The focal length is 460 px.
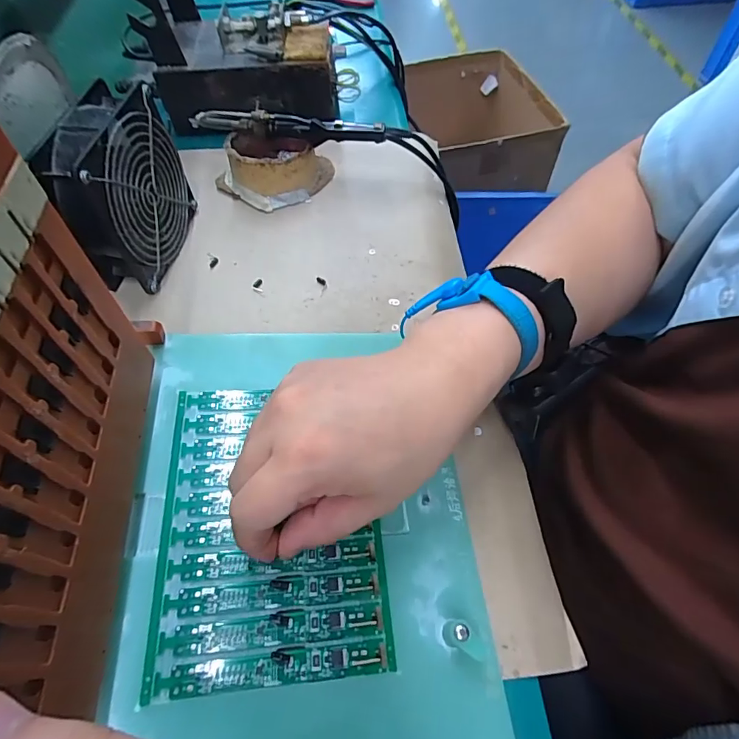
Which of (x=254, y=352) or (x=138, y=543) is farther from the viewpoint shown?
(x=254, y=352)

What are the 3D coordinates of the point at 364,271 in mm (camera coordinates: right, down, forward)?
(-4, -85, 395)

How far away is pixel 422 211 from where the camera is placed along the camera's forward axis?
436 millimetres

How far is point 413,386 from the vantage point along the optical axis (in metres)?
0.22

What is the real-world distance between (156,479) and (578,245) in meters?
0.30

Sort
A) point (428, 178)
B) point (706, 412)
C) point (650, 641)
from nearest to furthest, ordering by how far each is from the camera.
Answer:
point (706, 412) < point (650, 641) < point (428, 178)

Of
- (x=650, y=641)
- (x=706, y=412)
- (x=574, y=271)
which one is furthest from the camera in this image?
(x=574, y=271)

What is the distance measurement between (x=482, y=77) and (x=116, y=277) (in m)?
1.37

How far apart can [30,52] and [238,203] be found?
182 millimetres

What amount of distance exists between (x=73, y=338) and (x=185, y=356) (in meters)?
0.11

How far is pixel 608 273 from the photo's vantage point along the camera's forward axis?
30.7 cm

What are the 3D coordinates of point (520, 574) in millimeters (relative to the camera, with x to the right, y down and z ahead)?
(89, 122, 271)

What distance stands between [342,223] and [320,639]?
336mm

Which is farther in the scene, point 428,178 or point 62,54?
point 62,54

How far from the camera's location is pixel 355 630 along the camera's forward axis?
0.777 feet

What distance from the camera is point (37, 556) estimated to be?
0.17m

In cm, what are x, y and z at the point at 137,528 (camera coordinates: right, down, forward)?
(-12.7, 8.7, 25.1)

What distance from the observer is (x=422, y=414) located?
220mm

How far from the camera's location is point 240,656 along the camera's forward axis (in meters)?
0.22

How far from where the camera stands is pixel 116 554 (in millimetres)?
238

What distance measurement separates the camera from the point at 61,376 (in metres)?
0.19

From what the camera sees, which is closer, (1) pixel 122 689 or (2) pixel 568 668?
(1) pixel 122 689

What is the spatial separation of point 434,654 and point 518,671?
0.151ft
